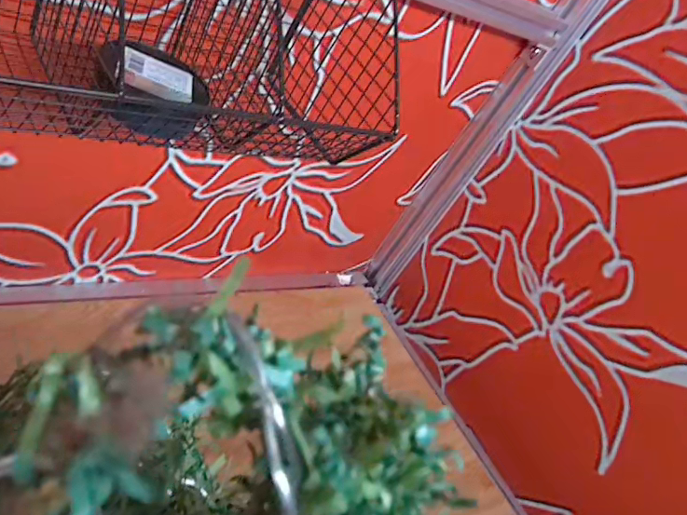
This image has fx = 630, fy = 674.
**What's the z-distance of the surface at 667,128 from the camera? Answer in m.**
0.727 meters

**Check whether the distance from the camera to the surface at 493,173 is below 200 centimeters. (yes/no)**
yes

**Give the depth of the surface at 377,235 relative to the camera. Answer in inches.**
36.1 inches

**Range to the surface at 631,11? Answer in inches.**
29.4 inches

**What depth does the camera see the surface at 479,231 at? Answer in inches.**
34.6 inches

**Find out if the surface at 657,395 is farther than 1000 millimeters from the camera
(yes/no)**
no

